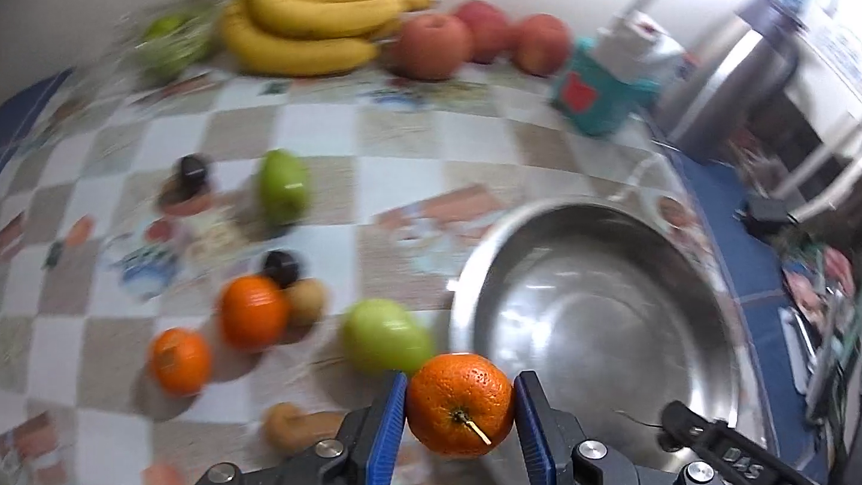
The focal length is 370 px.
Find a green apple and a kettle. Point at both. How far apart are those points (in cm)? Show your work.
Green apple: at (381, 338), depth ≈ 17.1 cm
Kettle: at (734, 73), depth ≈ 30.5 cm
Offset in the image plane ≈ 48.2 cm
Depth offset = 30.5 - 17.1 = 13.4 cm
Straight-line distance = sqrt(offset in the image plane^2 + depth offset^2) = sqrt(48.2^2 + 13.4^2) = 50.0 cm
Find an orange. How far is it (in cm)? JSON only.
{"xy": [454, 389], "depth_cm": 11.2}
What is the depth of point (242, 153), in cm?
23.3
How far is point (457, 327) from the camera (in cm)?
18.6
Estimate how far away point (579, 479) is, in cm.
7.5
